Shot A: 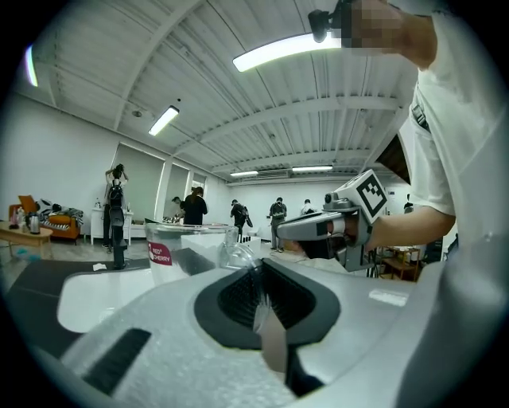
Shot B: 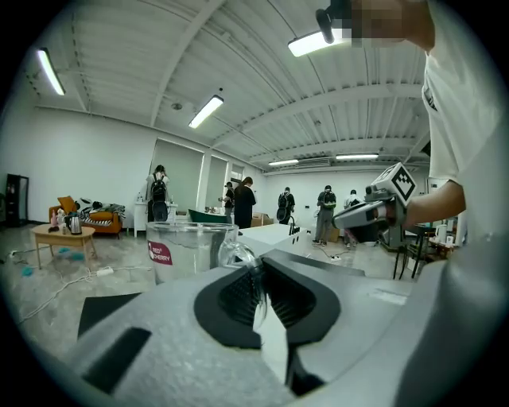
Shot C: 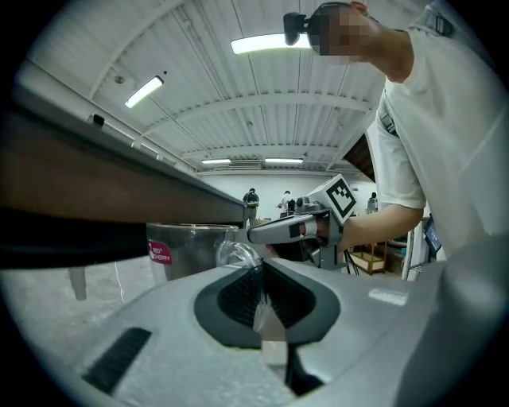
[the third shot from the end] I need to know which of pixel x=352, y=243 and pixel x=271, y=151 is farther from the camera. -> Pixel x=271, y=151.
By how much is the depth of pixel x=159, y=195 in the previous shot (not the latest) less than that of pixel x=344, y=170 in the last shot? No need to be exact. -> 1.9 metres.
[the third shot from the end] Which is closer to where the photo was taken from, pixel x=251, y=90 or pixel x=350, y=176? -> Pixel x=251, y=90.
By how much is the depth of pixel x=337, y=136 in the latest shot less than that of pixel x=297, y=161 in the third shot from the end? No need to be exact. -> 1.2 metres.
